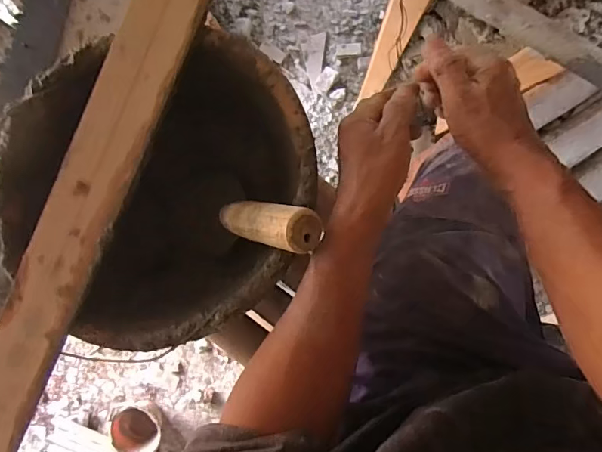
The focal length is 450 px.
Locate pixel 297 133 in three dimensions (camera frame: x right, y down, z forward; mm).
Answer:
(-4, -77, 376)

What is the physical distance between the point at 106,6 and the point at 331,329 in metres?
0.441

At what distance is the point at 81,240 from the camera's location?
372 millimetres

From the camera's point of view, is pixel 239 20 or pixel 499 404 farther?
pixel 239 20

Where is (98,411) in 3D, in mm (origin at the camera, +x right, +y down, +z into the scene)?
(-1085, 993, 2364)

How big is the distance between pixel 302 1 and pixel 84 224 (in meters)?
2.125

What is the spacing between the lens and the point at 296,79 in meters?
2.247

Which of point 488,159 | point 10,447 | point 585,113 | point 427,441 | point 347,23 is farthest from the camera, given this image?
point 347,23

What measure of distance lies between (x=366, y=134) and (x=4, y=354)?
359 millimetres

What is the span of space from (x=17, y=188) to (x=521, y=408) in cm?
44.9

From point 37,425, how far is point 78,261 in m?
2.574

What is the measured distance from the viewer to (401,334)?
43.7 cm

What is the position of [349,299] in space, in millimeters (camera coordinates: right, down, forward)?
(36, 55, 343)

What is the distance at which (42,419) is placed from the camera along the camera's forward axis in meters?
2.356

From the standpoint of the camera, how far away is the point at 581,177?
1.982ft

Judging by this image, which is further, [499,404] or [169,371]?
[169,371]

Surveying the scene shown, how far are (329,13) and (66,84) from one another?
2.035 m

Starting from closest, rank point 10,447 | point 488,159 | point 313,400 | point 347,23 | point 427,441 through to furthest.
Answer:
point 427,441, point 313,400, point 488,159, point 10,447, point 347,23

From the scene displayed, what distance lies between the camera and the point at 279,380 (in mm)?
318

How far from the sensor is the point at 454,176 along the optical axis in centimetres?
49.5

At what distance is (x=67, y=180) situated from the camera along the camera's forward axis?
0.365m

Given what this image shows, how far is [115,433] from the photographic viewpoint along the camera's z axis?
2.292 meters

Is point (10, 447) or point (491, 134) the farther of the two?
point (10, 447)
